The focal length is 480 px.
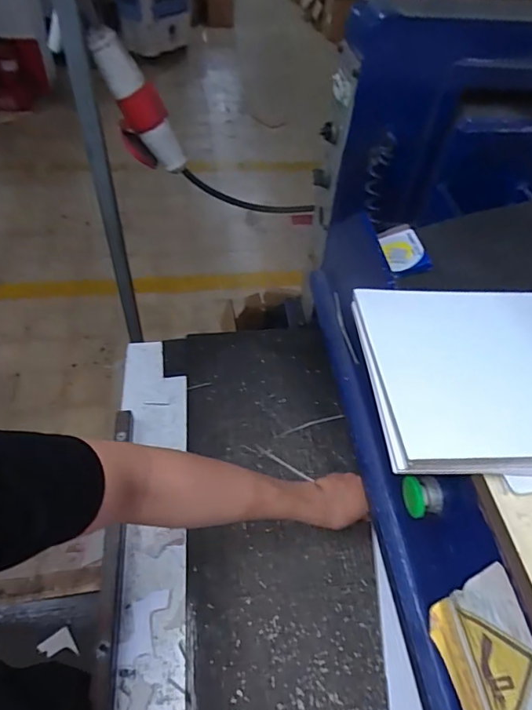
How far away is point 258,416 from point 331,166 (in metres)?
0.425

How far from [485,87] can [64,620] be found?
1.518 metres

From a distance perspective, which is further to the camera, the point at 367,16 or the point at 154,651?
the point at 367,16

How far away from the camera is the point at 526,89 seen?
673mm

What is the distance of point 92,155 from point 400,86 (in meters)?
0.479

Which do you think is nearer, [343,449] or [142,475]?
[142,475]

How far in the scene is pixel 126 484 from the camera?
0.452 meters

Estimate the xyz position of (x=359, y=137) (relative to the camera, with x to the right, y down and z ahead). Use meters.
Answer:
(0.138, -0.320, 0.701)

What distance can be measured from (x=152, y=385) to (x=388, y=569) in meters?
0.510

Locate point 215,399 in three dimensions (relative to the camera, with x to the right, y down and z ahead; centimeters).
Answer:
(-8.9, 7.8, 83.3)

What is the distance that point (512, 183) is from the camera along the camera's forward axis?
748mm

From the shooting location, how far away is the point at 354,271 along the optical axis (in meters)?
0.733

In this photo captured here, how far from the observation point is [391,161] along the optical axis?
71.2 cm

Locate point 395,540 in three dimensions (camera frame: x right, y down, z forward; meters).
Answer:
(0.153, 0.221, 0.563)

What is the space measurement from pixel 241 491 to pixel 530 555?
282mm

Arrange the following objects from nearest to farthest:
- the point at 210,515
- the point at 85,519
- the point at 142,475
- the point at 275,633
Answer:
1. the point at 85,519
2. the point at 142,475
3. the point at 210,515
4. the point at 275,633

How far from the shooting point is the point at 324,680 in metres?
0.574

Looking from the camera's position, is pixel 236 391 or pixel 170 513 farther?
pixel 236 391

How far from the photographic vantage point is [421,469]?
0.389 m

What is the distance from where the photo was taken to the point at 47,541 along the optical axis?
1.226 feet

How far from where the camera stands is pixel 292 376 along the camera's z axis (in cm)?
87.6

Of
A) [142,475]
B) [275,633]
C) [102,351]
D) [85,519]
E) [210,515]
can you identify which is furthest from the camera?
[102,351]

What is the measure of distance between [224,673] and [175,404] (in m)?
0.414
